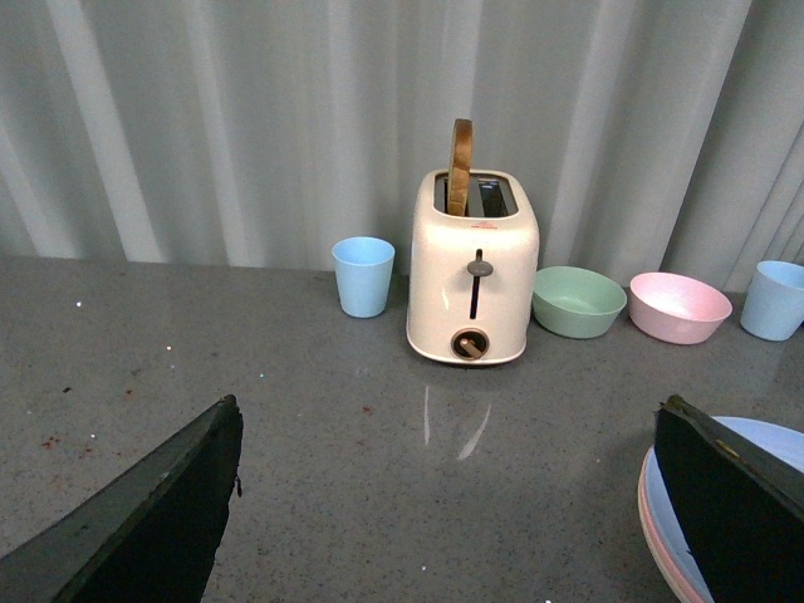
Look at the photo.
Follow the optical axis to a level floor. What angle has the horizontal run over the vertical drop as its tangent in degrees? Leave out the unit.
60
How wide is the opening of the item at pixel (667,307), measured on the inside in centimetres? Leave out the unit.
11.2
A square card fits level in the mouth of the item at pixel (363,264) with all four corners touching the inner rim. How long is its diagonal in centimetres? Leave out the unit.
7.5
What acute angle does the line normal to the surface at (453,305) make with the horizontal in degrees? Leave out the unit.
1
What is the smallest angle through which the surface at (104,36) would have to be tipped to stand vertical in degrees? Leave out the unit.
1
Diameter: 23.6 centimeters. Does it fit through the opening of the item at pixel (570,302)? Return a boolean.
False
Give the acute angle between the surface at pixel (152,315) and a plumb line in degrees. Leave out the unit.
90
